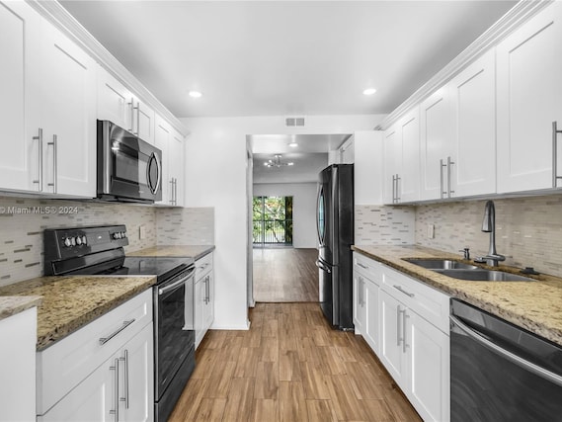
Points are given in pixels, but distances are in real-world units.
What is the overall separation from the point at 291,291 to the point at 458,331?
3.55 m

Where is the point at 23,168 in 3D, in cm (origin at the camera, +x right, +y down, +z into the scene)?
(-102, -17, 107)

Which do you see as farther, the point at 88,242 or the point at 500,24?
the point at 88,242

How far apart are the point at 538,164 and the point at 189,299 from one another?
224 centimetres

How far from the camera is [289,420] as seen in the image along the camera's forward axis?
5.82ft

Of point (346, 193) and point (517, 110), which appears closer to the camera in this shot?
point (517, 110)

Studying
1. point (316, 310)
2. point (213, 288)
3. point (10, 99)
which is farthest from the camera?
point (316, 310)

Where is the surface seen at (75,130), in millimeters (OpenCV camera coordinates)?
(-1036, -402, 1382)

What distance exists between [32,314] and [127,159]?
1.37m

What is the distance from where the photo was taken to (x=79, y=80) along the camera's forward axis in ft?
4.63

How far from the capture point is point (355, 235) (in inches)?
125

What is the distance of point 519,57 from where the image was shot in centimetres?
141

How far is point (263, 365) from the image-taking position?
7.90 feet

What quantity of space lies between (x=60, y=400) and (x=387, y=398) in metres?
1.97

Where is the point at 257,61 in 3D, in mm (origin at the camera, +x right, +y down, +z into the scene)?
(-183, -1121, 2133)

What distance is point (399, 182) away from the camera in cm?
284

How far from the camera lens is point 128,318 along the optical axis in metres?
1.30

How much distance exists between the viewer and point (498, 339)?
1.09 meters

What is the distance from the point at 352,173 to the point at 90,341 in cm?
276

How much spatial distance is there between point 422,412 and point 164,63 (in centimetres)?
285

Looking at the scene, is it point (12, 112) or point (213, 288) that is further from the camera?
point (213, 288)

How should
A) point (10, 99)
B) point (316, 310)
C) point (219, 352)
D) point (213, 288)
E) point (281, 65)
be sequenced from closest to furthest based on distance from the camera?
point (10, 99)
point (281, 65)
point (219, 352)
point (213, 288)
point (316, 310)

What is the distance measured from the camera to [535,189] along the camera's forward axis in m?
1.34
